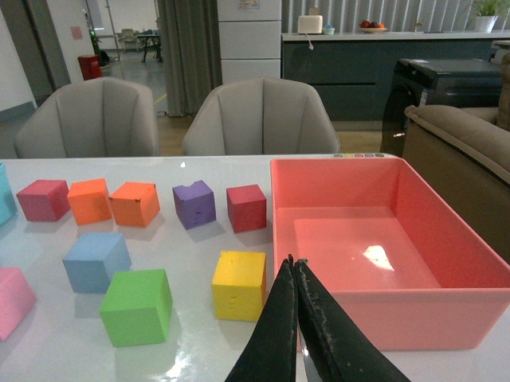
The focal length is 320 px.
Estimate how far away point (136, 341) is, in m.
0.37
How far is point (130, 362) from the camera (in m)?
0.36
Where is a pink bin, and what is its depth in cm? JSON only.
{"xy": [478, 310], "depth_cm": 31.7}
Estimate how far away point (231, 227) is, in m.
0.58
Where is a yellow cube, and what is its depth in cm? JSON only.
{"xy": [239, 284], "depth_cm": 37.0}
